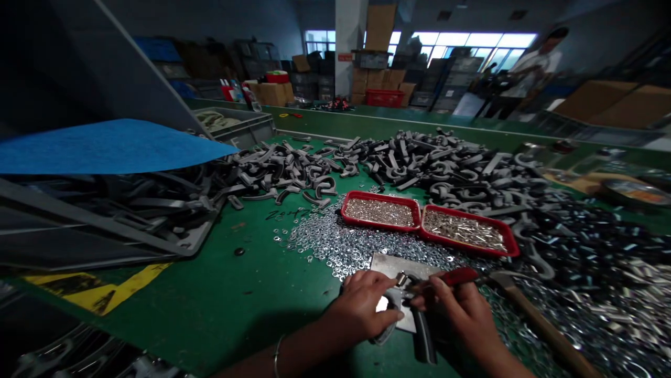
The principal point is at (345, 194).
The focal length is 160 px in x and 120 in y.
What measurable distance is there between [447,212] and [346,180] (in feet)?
1.185

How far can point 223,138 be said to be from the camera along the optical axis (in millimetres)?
704

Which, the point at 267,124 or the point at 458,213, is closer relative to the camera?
the point at 458,213

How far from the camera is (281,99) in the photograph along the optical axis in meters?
1.505

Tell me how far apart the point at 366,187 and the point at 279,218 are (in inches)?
12.81

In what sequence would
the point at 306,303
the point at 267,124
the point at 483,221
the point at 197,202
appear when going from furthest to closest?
the point at 267,124 > the point at 483,221 > the point at 197,202 > the point at 306,303

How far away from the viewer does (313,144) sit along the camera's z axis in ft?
2.903

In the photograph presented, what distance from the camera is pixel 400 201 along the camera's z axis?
468 millimetres

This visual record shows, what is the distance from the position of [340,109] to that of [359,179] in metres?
1.245

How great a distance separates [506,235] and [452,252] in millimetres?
135

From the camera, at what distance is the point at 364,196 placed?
1.538 ft

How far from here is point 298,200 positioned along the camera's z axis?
52.2 centimetres

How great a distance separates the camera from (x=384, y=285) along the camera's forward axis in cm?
27.4

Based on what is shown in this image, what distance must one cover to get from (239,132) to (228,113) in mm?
262

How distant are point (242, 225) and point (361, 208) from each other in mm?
329

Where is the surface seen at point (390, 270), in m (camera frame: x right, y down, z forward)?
(0.096, 0.214, 0.348)

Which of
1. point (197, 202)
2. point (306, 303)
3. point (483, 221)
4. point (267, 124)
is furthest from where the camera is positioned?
point (267, 124)

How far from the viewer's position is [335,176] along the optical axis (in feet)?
2.115

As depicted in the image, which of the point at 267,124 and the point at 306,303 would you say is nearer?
the point at 306,303

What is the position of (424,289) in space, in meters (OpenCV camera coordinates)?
(0.132, 0.211, 0.272)

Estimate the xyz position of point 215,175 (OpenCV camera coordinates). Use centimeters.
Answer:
(-37.3, -7.8, 46.9)

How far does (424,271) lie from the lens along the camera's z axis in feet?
1.163
